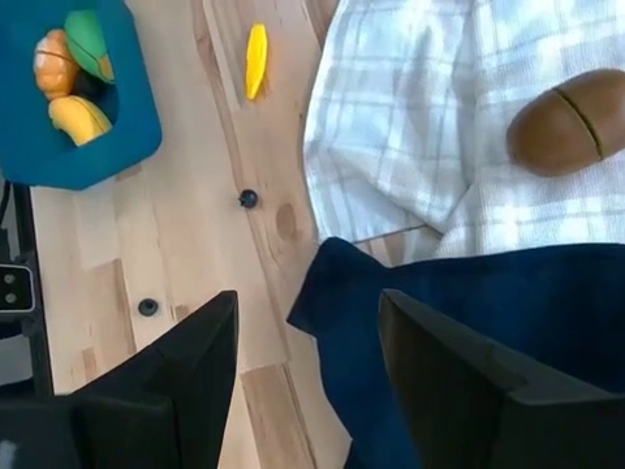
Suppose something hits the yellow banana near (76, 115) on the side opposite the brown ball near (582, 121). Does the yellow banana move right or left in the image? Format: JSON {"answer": "right"}
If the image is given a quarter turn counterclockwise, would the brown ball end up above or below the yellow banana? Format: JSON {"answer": "above"}
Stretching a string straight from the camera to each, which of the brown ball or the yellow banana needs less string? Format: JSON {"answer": "the brown ball"}
